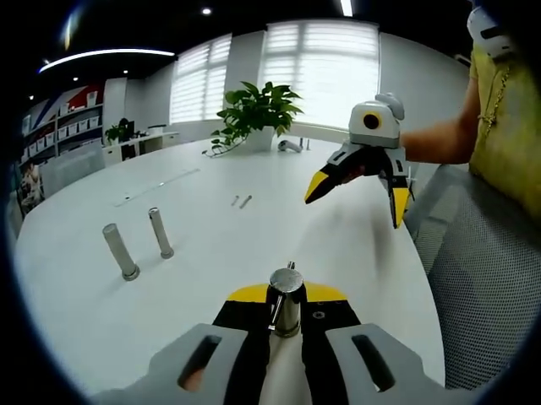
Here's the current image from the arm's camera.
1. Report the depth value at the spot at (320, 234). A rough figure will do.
about 26 centimeters
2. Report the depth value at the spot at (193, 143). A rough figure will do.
about 109 centimeters
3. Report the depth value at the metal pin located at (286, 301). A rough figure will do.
about 10 centimeters
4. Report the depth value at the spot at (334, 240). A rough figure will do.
about 25 centimeters
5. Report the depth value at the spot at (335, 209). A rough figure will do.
about 34 centimeters
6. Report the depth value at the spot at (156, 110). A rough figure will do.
about 317 centimeters
